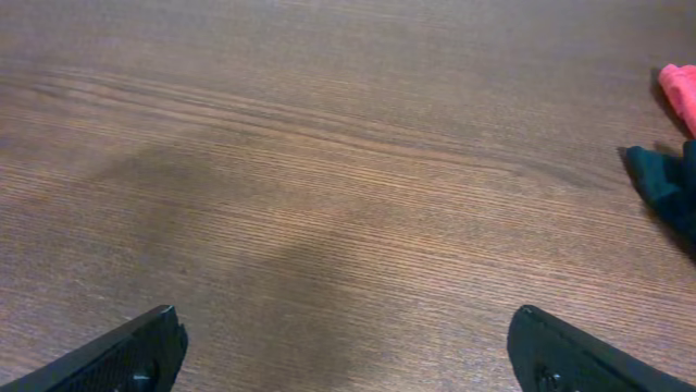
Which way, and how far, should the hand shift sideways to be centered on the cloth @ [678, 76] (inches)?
right: 11 in
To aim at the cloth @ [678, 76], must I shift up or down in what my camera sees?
up
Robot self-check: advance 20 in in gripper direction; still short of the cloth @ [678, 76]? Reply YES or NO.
NO
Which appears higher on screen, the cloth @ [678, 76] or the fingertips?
the cloth @ [678, 76]
